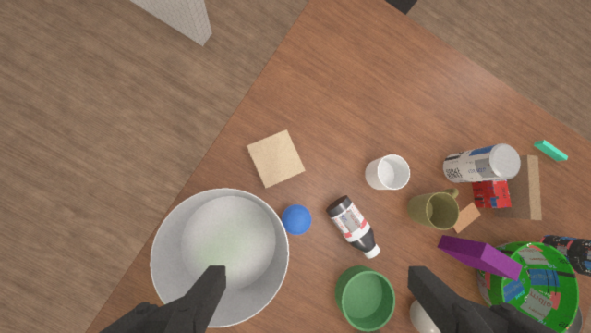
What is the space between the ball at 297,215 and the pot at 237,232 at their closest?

1.0 cm

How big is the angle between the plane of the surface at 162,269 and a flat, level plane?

88°

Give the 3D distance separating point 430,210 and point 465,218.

8.6 cm

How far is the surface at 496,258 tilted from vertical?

90°

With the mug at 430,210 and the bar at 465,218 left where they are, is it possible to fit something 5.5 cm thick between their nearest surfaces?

No

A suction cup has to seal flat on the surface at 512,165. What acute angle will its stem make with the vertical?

0°

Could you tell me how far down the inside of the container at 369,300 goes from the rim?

4.0 cm

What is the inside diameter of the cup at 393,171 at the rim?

6.6 cm

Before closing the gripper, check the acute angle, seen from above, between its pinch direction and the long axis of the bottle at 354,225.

53°

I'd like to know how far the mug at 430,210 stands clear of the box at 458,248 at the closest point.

4.0 cm

